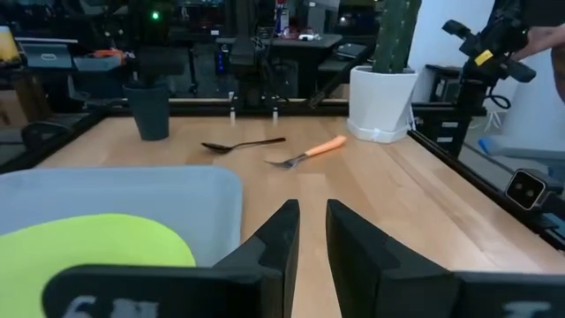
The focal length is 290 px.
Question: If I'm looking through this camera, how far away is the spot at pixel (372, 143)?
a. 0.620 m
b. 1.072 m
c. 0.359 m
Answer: a

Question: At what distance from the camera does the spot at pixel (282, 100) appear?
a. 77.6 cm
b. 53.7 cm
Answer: a

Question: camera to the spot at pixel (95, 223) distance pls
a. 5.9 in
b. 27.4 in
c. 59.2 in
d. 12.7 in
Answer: d

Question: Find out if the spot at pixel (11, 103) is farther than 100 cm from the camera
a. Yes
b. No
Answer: a

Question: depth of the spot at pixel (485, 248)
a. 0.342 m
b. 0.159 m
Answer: a

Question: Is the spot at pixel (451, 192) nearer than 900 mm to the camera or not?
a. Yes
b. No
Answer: a

